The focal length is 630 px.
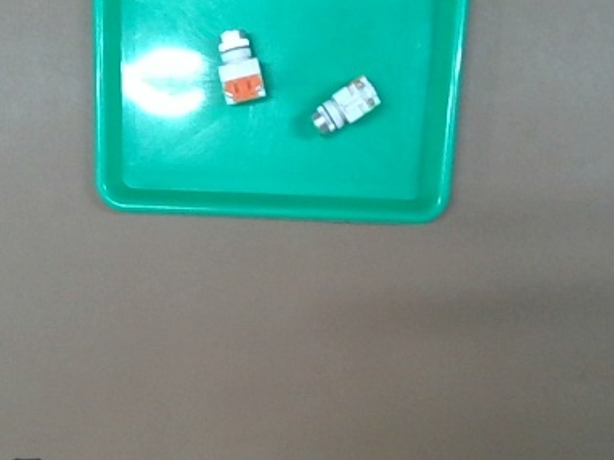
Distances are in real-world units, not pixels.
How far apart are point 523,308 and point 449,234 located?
0.366 ft

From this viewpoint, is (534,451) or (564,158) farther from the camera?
(534,451)

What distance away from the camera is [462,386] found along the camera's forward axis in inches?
26.01

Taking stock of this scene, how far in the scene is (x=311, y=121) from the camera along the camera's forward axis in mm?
610

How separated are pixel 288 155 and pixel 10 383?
380mm

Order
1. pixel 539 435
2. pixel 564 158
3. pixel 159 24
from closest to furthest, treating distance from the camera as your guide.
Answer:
pixel 159 24
pixel 564 158
pixel 539 435

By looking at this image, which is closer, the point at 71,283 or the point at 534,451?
the point at 71,283

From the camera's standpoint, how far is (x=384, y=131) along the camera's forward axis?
0.61m

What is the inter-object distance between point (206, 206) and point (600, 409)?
469mm

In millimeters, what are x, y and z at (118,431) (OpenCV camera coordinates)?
(-204, 218, 650)

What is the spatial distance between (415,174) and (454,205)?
50 millimetres

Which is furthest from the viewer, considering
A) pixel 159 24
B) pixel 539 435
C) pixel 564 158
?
pixel 539 435

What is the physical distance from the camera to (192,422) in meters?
0.65

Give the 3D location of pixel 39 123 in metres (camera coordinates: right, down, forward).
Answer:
(-0.260, -0.104, 0.595)

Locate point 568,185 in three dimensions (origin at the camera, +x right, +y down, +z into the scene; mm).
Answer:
(256, -43, 633)

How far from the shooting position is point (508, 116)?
0.62 m

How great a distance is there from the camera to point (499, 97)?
616mm

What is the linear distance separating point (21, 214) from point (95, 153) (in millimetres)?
105

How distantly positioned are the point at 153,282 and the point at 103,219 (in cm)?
8.0

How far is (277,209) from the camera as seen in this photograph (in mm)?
599

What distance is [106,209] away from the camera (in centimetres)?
61.2

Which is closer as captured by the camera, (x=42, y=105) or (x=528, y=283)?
(x=42, y=105)

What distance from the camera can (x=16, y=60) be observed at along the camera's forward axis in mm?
585
